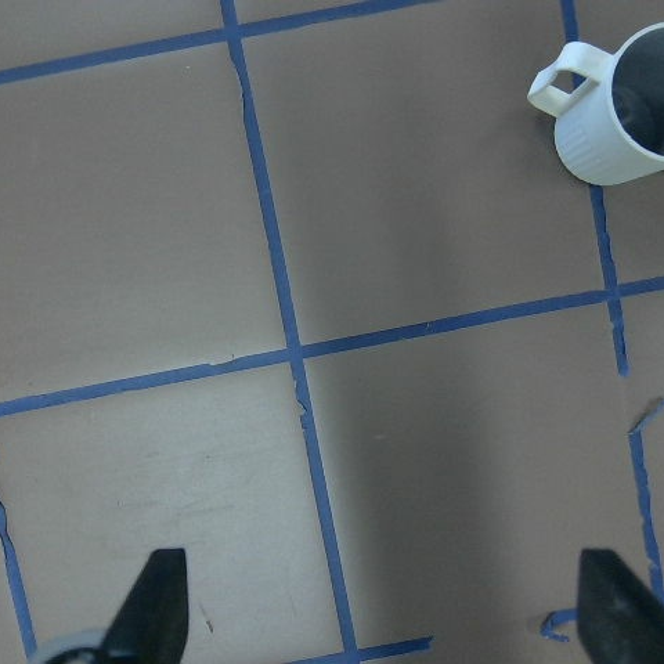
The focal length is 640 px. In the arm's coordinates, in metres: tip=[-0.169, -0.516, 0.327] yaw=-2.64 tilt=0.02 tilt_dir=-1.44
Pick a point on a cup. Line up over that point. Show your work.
Cup: at (655, 107)
Where the gripper would land: (342, 373)
Gap right in the picture: about 0.223 m
Gap up in the picture: about 0.191 m
Picture right, in the arm's axes = (cos(yaw), sin(yaw)) = (cos(-2.64), sin(-2.64)) = (-0.877, -0.481)
Picture up, in the arm's axes = (-sin(yaw), cos(yaw)) = (0.481, -0.877)
Move = gap right * picture right + gap up * picture up = 0.223 * (-0.877, -0.481) + 0.191 * (0.481, -0.877) = (-0.104, -0.275) m
Target = tip + move = (-0.169, -0.516) + (-0.104, -0.275) = (-0.273, -0.791) m
Length of the move = sqrt((-0.104)^2 + (-0.275)^2) = 0.294 m
Lined up before the move (within 0.02 m)? 0.294 >= 0.02, so no
